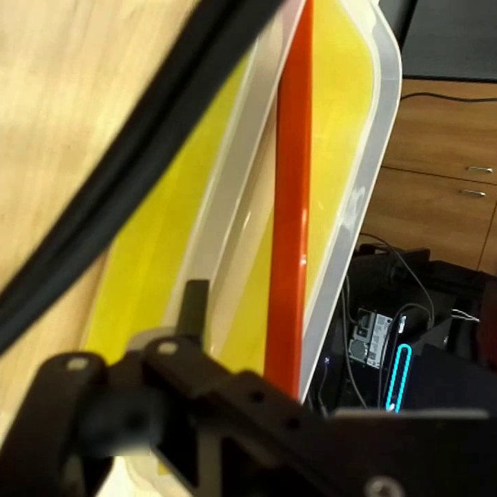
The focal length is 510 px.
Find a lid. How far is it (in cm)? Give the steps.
Pixel: (289, 221)
Edges: (274, 197), (310, 199)
Size in the image = √((310 - 274)² + (199 - 197)²) = 36 px
Real size ≈ 1.3 cm
Depth = focal length · real size / size in the image = 510 · 1.3 / 36 = 18.4 cm
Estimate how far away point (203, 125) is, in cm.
20.3
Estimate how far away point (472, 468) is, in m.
0.084
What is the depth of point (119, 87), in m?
0.220
